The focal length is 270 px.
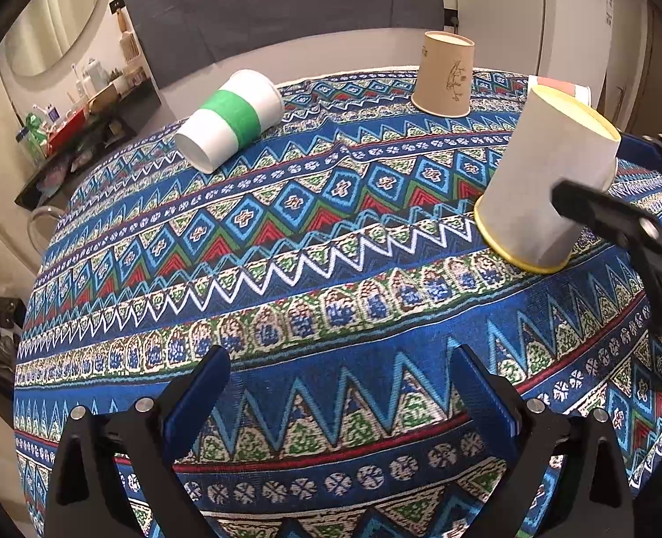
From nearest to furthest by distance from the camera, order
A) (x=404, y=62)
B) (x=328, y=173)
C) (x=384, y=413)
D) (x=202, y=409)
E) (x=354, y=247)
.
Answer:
(x=202, y=409) < (x=384, y=413) < (x=354, y=247) < (x=328, y=173) < (x=404, y=62)

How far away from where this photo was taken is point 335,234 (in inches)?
6.32

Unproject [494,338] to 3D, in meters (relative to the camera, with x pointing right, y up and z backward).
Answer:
(0.080, -0.034, -0.114)

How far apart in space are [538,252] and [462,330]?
0.213 ft

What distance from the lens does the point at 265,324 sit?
0.438ft

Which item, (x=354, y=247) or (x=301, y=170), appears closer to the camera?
(x=354, y=247)

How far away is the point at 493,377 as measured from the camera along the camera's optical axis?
7.8cm

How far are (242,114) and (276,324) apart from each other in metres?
0.184

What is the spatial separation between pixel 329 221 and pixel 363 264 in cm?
3.9

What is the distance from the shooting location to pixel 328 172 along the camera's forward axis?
0.200 meters

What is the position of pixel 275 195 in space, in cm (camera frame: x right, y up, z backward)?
(-4.1, 5.3, -19.1)

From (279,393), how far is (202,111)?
22.6 centimetres

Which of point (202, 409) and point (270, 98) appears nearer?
point (202, 409)

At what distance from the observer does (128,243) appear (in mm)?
192

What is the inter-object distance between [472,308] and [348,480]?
100mm

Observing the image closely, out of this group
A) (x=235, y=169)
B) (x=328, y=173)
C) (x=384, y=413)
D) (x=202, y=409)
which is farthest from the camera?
(x=235, y=169)

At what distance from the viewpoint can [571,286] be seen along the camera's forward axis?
0.119 meters

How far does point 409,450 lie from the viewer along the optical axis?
0.304ft

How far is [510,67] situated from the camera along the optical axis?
611 mm

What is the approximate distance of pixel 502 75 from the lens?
328mm

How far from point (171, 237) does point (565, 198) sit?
246mm

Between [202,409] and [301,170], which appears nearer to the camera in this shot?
[202,409]

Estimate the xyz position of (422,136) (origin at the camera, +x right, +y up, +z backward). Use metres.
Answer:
(0.082, 0.120, -0.217)
